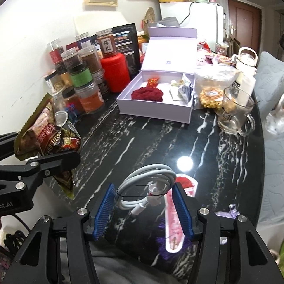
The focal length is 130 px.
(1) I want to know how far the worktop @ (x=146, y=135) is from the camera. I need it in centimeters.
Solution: 36.2 cm
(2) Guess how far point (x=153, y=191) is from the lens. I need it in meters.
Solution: 0.117 m
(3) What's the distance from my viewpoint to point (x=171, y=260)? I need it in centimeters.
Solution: 16.9 cm
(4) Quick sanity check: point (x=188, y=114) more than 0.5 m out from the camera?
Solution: no
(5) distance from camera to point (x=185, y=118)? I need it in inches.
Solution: 14.0 in
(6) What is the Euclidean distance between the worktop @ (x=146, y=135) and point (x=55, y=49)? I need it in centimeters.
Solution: 49.0 cm
